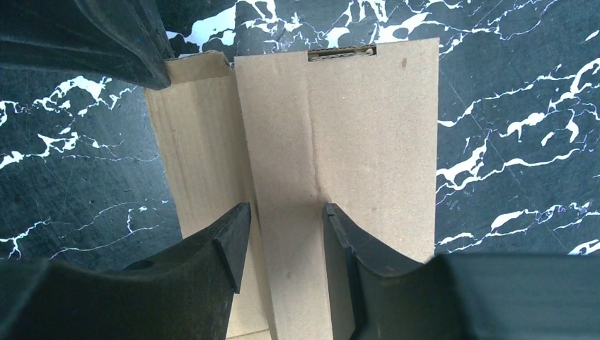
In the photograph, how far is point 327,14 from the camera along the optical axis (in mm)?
171

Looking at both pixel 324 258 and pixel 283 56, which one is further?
pixel 324 258

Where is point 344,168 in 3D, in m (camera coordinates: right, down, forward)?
(0.021, -0.002, 0.145)

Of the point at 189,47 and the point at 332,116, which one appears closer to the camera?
the point at 332,116

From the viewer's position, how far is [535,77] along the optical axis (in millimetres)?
201

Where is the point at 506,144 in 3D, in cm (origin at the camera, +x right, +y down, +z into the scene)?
(14.4, -2.0, 21.2)

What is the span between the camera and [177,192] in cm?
18.3

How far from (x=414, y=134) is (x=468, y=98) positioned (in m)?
0.085

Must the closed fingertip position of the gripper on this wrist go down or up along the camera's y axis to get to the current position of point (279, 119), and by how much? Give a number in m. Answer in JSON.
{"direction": "up", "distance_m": 0.041}

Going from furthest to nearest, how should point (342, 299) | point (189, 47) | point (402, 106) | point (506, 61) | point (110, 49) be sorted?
point (506, 61) → point (189, 47) → point (402, 106) → point (110, 49) → point (342, 299)

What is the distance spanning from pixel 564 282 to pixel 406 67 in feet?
0.391

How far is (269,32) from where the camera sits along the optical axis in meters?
0.169

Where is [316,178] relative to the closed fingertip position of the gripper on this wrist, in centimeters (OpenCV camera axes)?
(1.5, -1.5, -0.5)

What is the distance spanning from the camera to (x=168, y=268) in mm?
69

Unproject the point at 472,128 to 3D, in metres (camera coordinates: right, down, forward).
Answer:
(0.116, -0.030, 0.205)

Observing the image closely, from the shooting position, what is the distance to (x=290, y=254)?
0.153m

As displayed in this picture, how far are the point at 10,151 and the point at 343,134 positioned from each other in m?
0.179

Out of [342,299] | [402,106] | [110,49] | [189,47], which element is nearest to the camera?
[342,299]

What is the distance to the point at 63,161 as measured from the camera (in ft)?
0.559

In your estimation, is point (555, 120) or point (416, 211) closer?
point (416, 211)

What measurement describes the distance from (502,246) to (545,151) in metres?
0.077

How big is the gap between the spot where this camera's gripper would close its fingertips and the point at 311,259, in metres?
0.030

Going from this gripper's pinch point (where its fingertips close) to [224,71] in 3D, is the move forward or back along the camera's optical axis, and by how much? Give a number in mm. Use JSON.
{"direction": "forward", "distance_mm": 19}

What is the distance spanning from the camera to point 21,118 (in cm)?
16.1

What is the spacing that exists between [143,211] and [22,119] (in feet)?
0.254

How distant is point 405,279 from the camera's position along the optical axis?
0.042 m

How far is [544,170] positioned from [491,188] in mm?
44
